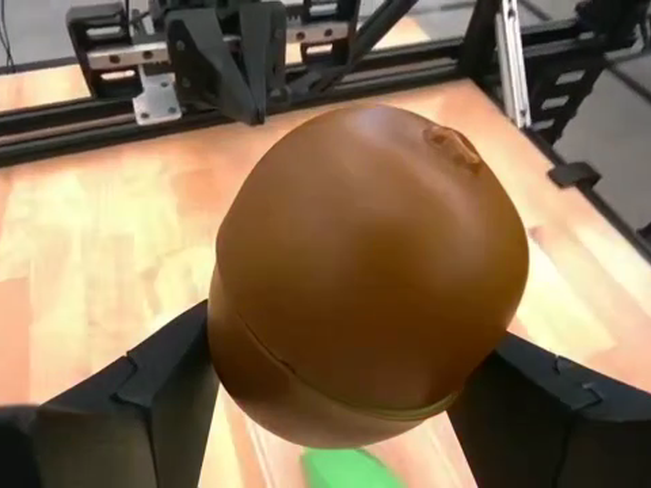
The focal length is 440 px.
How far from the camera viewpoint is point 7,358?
330 millimetres

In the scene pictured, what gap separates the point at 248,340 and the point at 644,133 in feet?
8.18

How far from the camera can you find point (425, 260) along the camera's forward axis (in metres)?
0.07

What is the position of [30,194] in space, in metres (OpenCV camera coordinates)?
(-0.307, -0.051, 0.432)

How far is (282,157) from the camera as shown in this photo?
0.07 m

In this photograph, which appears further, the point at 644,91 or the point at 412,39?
the point at 644,91

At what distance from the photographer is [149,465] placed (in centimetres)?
6.0

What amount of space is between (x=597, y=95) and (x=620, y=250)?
7.108 ft

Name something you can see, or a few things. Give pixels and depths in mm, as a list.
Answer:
- brown kiwi [370,271]: 66 mm

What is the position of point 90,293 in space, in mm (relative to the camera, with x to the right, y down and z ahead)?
(-208, 44, 372)

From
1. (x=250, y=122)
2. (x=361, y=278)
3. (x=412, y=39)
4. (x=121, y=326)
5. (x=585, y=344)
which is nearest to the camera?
(x=361, y=278)

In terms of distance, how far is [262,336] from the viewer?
7.1 cm

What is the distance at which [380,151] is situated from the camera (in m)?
0.07

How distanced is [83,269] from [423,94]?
1.518ft

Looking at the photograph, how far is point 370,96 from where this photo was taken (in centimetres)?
57.6

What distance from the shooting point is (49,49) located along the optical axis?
209.9cm

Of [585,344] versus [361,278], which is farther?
[585,344]

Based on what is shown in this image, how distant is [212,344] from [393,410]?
0.122 feet
